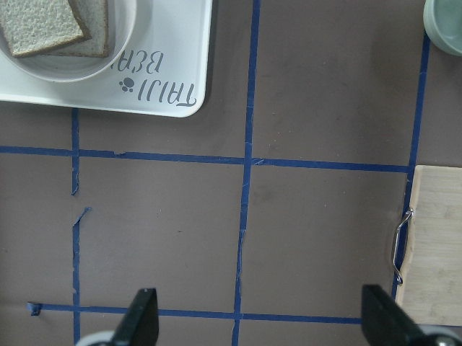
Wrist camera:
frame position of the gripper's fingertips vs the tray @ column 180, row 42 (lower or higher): Lower.
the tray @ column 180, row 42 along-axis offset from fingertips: 320 mm.
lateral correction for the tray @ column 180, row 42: 84 mm left.
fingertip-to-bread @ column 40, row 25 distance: 442 mm.
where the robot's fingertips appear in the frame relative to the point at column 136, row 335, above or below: Above.
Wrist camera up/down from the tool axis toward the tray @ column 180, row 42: Up.
